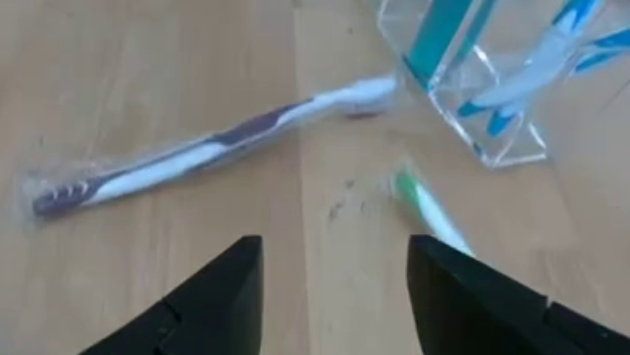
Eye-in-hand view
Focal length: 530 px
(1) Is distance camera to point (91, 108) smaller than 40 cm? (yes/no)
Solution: yes
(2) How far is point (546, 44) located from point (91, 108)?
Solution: approx. 21.9 cm
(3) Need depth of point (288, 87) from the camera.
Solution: approx. 28.2 cm
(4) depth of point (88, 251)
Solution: approx. 19.6 cm
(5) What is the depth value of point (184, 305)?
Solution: approx. 7.2 cm
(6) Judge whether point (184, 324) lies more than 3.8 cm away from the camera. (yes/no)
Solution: yes
